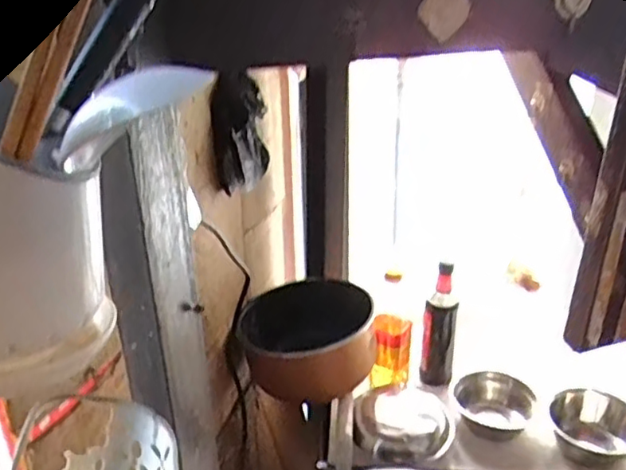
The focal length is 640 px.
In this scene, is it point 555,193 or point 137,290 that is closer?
point 137,290

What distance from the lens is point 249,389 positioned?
1.083 meters

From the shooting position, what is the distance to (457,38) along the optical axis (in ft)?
3.509

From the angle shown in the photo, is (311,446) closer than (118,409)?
No

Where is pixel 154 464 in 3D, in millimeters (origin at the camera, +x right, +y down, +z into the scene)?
(-136, 197, 552)

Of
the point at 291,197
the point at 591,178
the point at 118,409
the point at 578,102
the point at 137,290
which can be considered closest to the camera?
the point at 137,290

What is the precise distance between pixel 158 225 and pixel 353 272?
43.58 inches

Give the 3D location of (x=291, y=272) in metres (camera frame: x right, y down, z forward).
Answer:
(-0.042, 0.073, 1.269)

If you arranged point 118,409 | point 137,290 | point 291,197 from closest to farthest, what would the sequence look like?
point 137,290 < point 118,409 < point 291,197

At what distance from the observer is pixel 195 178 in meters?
0.836

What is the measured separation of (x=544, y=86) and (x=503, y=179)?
7.75 inches

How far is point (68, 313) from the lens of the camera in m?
0.342

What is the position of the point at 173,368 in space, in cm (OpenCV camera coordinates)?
(-11.8, 11.3, 54.5)

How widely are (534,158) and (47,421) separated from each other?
75.3 centimetres

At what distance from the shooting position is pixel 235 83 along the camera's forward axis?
0.856 m

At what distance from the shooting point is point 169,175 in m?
0.507

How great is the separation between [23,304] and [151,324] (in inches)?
7.67

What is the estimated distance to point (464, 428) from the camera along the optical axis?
3.370ft

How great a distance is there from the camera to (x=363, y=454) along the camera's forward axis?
973 millimetres

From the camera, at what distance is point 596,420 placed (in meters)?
1.058

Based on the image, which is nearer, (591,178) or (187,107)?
(187,107)

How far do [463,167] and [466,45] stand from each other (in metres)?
0.273

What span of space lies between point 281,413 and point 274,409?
39mm
